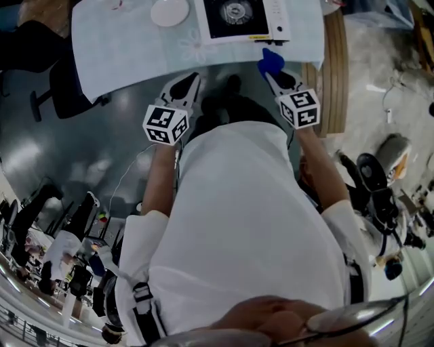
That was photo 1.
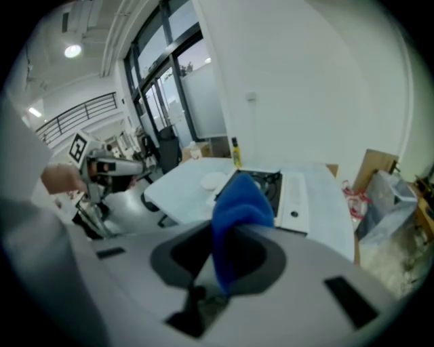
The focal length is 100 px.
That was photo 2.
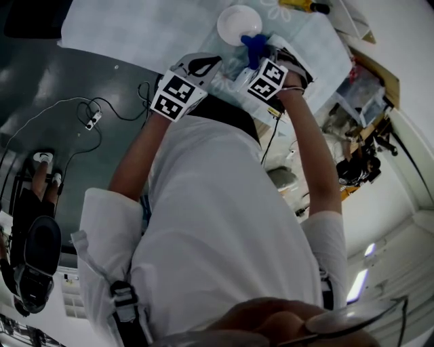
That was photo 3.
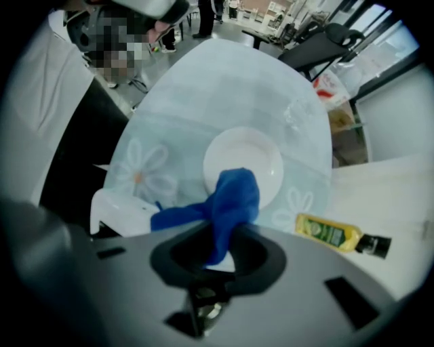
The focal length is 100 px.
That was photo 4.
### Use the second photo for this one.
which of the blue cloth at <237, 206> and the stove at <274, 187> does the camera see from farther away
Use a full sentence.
Checking the blue cloth at <237, 206> against the stove at <274, 187>, the farther from the camera turns out to be the stove.

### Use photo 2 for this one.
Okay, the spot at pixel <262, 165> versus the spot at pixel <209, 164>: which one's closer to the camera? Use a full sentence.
The spot at pixel <262, 165> and the spot at pixel <209, 164> differ in depth, and the closer of them is the spot at pixel <262, 165>.

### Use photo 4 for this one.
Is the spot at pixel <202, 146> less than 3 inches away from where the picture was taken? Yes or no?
no

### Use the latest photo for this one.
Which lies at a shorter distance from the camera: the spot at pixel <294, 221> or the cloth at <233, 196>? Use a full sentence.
In the depth comparison of the spot at pixel <294, 221> and the cloth at <233, 196>, the closer one is the cloth at <233, 196>.

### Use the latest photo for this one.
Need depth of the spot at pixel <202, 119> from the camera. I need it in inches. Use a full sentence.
The spot at pixel <202, 119> lies at roughly 7.7 inches from the camera.

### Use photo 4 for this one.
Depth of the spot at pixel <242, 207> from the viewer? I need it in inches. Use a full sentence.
The spot at pixel <242, 207> appears at a camera distance of 4.0 inches.

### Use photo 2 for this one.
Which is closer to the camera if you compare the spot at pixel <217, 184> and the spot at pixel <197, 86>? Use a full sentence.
Checking the spot at pixel <217, 184> against the spot at pixel <197, 86>, the one with less depth is the spot at pixel <217, 184>.

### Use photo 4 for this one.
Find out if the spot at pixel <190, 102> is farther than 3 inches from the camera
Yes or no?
yes

